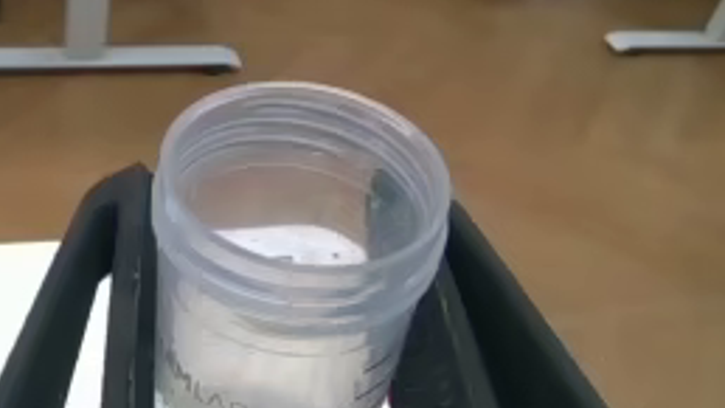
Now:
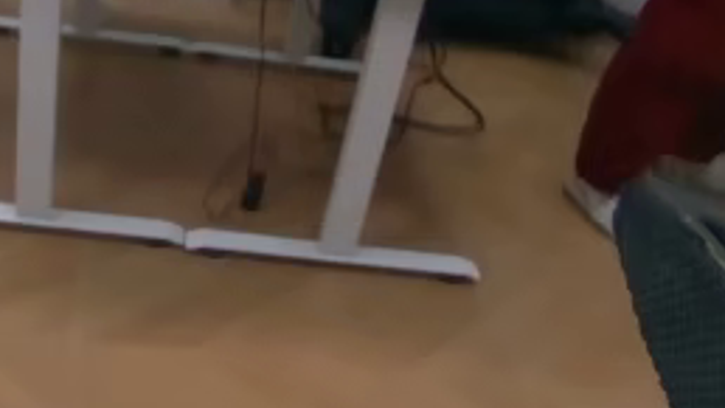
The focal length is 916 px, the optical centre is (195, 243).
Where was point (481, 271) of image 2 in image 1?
[242, 58]
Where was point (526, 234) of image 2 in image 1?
[287, 16]
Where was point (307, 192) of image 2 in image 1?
out of view
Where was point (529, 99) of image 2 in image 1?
out of view
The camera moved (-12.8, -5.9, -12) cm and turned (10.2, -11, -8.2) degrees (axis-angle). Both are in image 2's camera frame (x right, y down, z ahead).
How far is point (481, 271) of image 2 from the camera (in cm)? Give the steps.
Same point in image 1: (242, 58)
Lens distortion: small
With the camera's turn undone = (242, 58) rotated by (-10.2, 11, 8.2) degrees = (434, 242)
Disparity in x = 434 - 481 = -47 px
Pixels from centre = 434 - 195 = 239 px
Depth = (focal length × move right - pixels from centre × move ahead) / disparity = (916 × (-12.8) - 239 × (-12)) / (-47) = (-11724.8 - (-2868)) / (-47) = -8856.8 / (-47) = 188.4 cm
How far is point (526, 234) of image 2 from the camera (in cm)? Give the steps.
Same point in image 1: (287, 16)
Lens distortion: small
With the camera's turn undone = (287, 16) rotated by (-10.2, 11, 8.2) degrees = (486, 206)
Disparity in x = 486 - 526 = -40 px
Pixels from centre = 486 - 195 = 291 px
Depth = (focal length × move right - pixels from centre × move ahead) / disparity = (916 × (-12.8) - 291 × (-12)) / (-40) = (-11724.8 - (-3492)) / (-40) = -8232.8 / (-40) = 205.8 cm
